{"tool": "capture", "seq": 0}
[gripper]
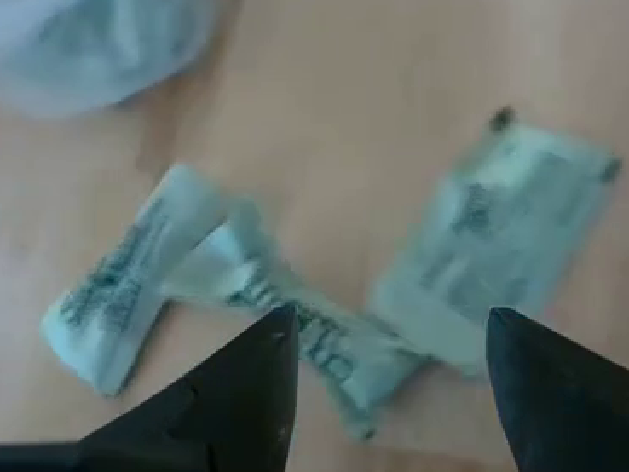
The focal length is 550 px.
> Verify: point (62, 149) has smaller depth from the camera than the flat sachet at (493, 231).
no
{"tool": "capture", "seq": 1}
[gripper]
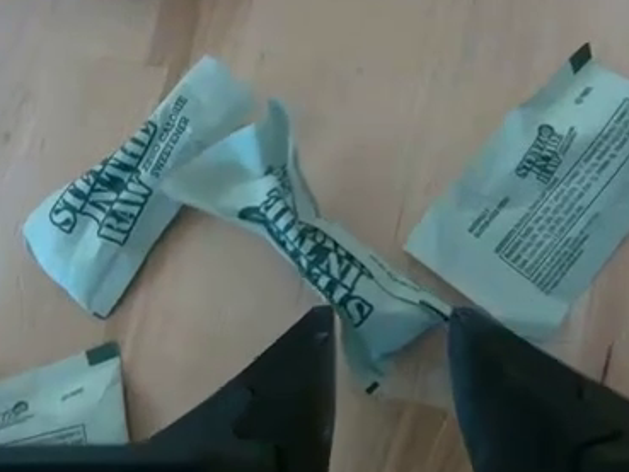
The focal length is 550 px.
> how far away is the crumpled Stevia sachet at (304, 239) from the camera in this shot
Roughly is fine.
108 mm
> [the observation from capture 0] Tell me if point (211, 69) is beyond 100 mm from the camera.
yes
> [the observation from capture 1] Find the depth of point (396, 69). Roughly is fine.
127 mm
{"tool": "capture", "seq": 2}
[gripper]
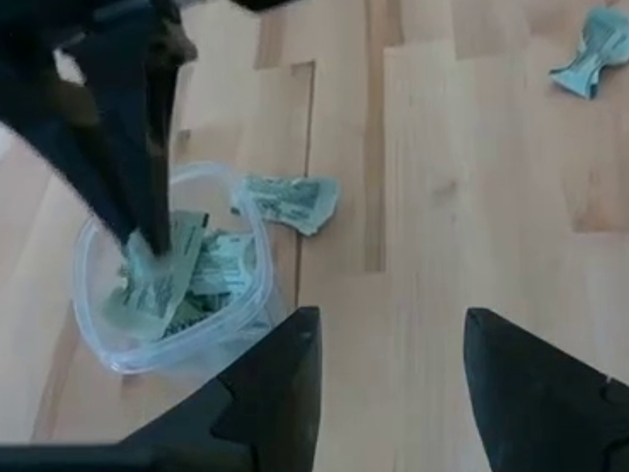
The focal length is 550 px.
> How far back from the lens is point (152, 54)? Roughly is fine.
184 mm
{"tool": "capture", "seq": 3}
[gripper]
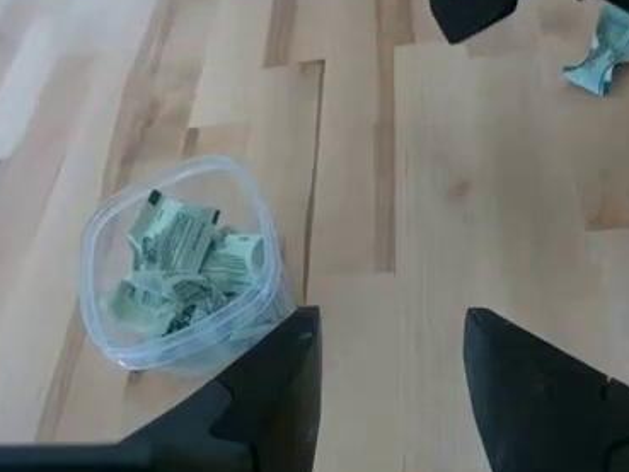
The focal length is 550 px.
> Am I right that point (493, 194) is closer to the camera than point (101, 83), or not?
yes
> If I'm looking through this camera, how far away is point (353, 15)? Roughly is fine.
363 mm
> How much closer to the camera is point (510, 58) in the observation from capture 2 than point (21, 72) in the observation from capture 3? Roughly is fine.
126 mm
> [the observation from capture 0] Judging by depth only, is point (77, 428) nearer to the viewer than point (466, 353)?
no
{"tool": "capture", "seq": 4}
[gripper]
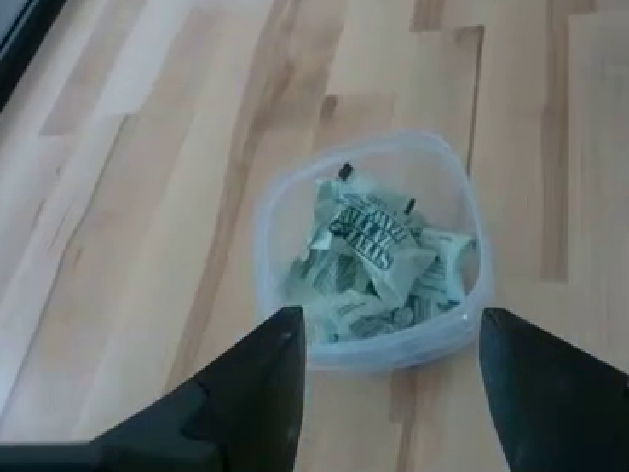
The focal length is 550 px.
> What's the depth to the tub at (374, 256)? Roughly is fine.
195 mm
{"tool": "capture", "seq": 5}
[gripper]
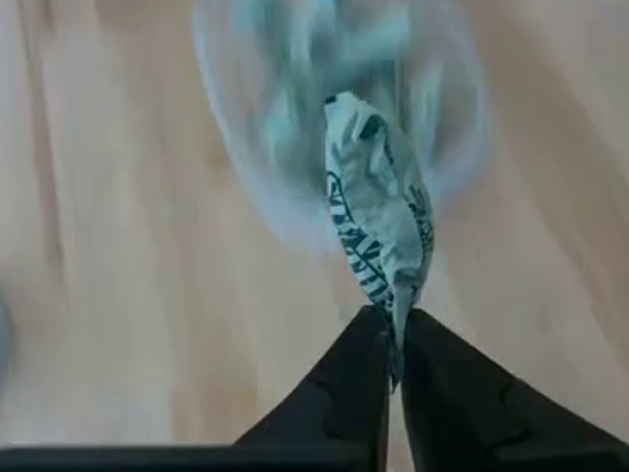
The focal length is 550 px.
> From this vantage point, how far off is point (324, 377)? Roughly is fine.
75 mm
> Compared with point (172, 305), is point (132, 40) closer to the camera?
no
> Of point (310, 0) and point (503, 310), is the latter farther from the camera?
no
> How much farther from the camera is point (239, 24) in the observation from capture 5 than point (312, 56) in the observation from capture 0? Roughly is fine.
135 mm
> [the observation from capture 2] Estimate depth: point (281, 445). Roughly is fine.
69 mm
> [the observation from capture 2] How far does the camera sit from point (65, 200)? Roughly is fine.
348 mm
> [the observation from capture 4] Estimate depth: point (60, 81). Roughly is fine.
423 mm
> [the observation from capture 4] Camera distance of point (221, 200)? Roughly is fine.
308 mm
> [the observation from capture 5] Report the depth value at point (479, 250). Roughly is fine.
215 mm
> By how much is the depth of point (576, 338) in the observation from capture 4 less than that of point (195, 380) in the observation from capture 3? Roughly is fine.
53 mm
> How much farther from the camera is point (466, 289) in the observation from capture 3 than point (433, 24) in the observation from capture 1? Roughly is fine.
118 mm
